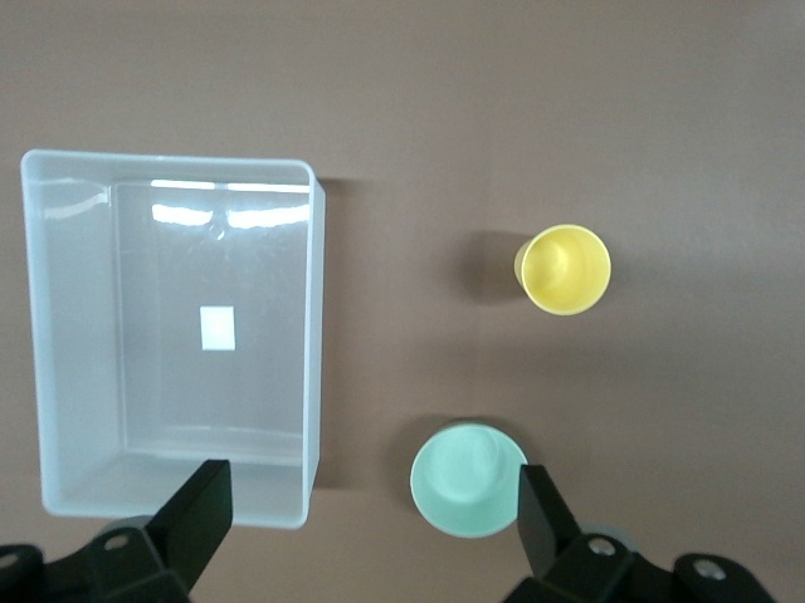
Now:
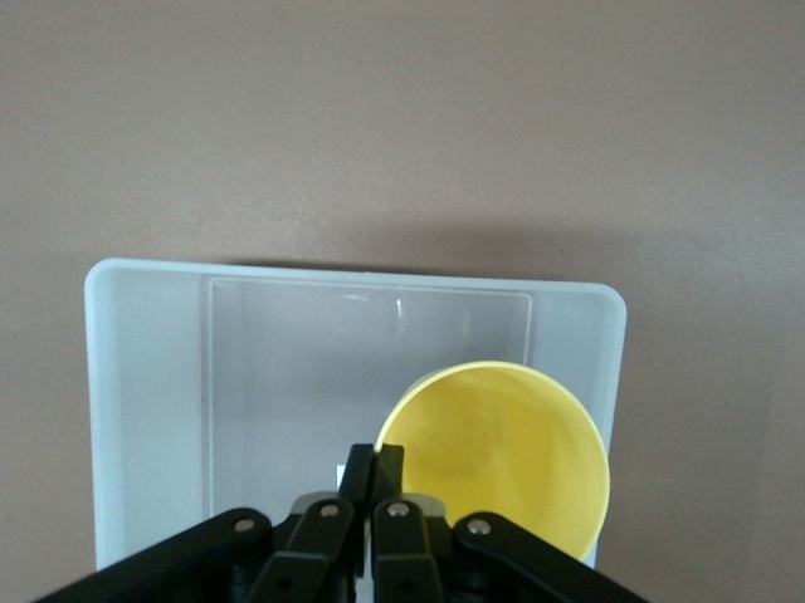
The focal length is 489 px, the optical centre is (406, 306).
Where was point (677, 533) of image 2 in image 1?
[427, 355]
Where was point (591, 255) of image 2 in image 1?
[356, 165]
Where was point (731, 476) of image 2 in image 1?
[460, 315]
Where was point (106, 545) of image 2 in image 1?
[36, 318]
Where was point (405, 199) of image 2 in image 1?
[235, 130]
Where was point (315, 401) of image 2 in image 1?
[184, 264]
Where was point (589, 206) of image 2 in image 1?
[352, 133]
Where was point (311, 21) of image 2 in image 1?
[171, 18]
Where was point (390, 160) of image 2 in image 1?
[224, 105]
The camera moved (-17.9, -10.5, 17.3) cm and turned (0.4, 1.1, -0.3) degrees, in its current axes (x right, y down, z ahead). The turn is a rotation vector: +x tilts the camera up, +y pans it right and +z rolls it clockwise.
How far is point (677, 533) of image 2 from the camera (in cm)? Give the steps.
Same point in image 1: (427, 355)
Lens distortion: small
Corrected for the turn = (427, 355) rotated by (-0.4, -1.1, 0.3) degrees = (417, 359)
Disparity in x = 417 − 677 = -260 px
Pixels from centre = 417 − 406 = 11 px
Depth = (focal length × move right − pixels from centre × move ahead) / disparity = (489 × (-17.9) − 11 × 17.3) / (-260) = (-8753.1 − 190.3) / (-260) = -8943.4 / (-260) = 34.4 cm
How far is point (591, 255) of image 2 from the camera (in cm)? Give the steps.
Same point in image 1: (356, 165)
Lens distortion: small
Corrected for the turn = (356, 165) rotated by (-0.4, -1.1, 0.3) degrees = (347, 168)
Disparity in x = 347 − 591 = -244 px
Pixels from centre = 347 − 406 = -59 px
Depth = (focal length × move right − pixels from centre × move ahead) / disparity = (489 × (-17.9) − (-59) × 17.3) / (-244) = (-8753.1 − (-1020.7)) / (-244) = -7732.4 / (-244) = 31.7 cm
